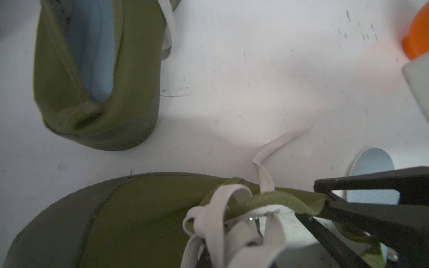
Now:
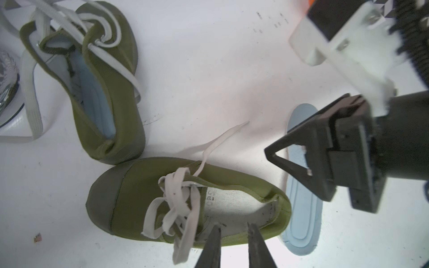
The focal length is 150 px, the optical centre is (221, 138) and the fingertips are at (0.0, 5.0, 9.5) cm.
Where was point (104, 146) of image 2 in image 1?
[76, 113]
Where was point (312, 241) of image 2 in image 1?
out of view
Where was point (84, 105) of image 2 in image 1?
[70, 25]
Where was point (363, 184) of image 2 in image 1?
out of view
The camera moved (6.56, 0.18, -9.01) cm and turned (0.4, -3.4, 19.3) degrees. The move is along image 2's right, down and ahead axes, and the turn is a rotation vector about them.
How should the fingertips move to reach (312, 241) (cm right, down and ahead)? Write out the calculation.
Match in image 1: out of view, so can't triangulate
Depth by eye ~ 23.2 cm
Right of the camera ~ 14.1 cm
Down from the camera ~ 14.8 cm
Offset = (right, down, depth) - fingertips = (14.1, 14.8, 23.2) - (0.0, 5.0, 9.5) = (14.1, 9.8, 13.7) cm
Is that point where the fingertips would close? no
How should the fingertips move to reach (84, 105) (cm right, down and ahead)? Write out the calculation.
Match in image 1: (70, 25)
Lens distortion: small, but non-square pixels can throw off triangulation
Depth by eye ~ 20.4 cm
Right of the camera ~ -18.7 cm
Down from the camera ~ -4.3 cm
Offset = (right, down, depth) - fingertips = (-18.7, -4.3, 20.4) - (0.0, 5.0, 9.5) = (-18.7, -9.3, 10.9) cm
Is that point where the fingertips would close? no
